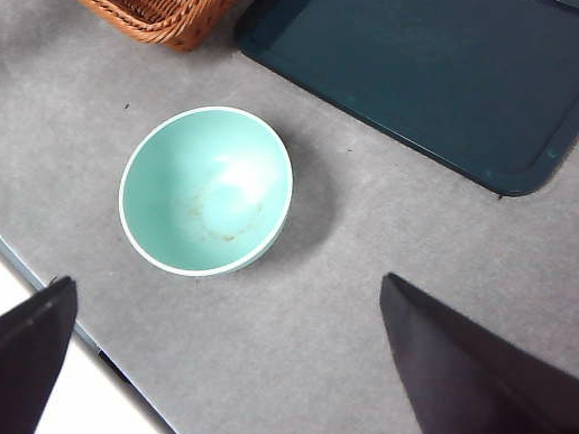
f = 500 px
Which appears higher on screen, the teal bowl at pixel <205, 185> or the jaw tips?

In the 2D image, the teal bowl at pixel <205, 185> appears higher than the jaw tips.

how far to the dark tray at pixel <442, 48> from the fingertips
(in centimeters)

It's 33.4cm.

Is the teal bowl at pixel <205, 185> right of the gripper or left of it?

Left, that's it.

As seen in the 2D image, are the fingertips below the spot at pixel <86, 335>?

No.

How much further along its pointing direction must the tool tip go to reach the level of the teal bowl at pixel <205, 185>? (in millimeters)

Something like 258mm.

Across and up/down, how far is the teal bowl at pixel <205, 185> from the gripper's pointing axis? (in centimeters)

Shift 1.8cm left and 8.1cm down.

